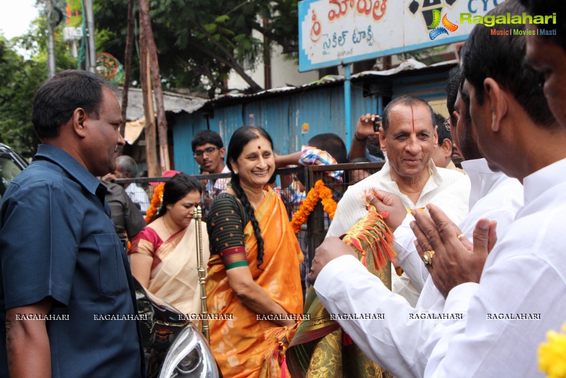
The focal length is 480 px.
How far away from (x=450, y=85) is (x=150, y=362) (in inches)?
72.8

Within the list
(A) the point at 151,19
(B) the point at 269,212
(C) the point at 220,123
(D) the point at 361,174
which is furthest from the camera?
(A) the point at 151,19

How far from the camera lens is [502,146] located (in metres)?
1.03

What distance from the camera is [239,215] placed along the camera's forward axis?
312 cm

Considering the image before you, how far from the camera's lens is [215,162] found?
562 centimetres

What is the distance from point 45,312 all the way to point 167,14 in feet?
40.6

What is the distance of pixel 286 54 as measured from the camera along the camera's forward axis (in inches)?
558

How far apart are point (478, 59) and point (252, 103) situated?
9558 millimetres

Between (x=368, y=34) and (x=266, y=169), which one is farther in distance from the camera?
(x=368, y=34)

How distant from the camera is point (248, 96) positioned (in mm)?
9977

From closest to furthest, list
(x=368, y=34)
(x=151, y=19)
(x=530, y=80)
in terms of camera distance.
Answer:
(x=530, y=80), (x=368, y=34), (x=151, y=19)

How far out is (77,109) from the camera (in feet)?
5.88

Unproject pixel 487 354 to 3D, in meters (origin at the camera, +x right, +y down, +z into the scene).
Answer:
(0.38, 0.31, 0.90)

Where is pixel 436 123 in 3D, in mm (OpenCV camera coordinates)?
(1126, -478, 3525)

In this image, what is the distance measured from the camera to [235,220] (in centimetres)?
305

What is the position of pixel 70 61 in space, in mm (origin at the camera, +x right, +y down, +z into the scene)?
(-7251, -4352, 16375)

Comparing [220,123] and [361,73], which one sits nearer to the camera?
[361,73]

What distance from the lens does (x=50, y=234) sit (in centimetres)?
158

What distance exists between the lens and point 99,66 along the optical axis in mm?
13227

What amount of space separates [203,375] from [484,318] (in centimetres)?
155

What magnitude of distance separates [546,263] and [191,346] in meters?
1.79

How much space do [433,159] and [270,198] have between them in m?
1.30
